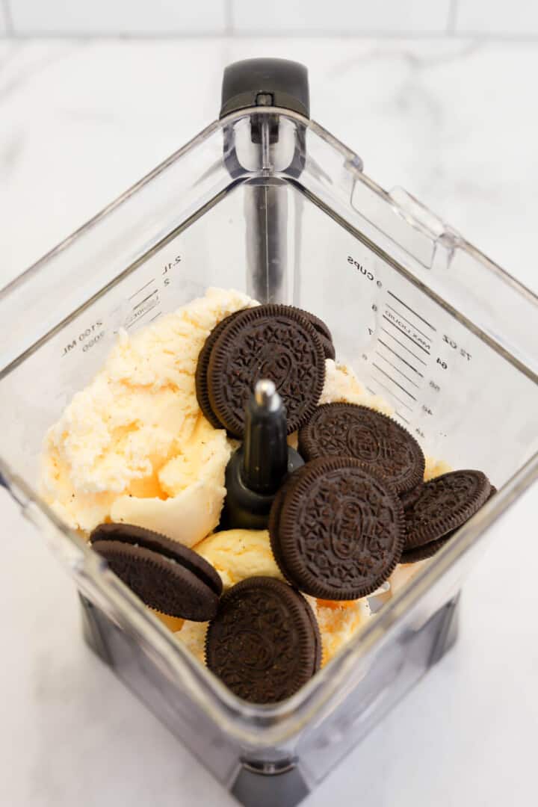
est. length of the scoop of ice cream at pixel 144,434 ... 9 centimetres
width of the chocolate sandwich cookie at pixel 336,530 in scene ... 4 centimetres
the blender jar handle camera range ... 58 centimetres
